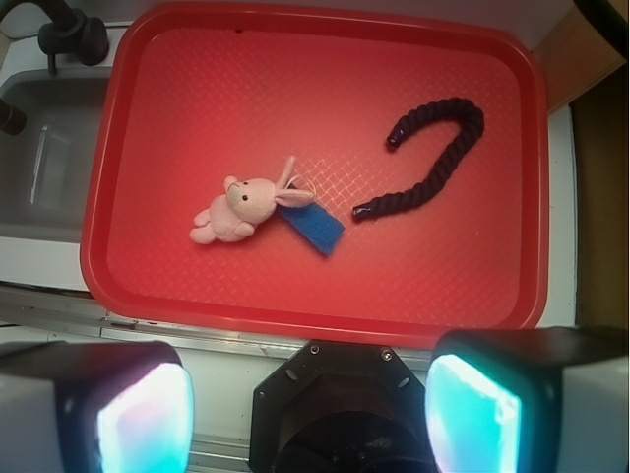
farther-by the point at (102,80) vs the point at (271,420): 57 mm
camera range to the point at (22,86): 323 mm
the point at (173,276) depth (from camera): 293 mm
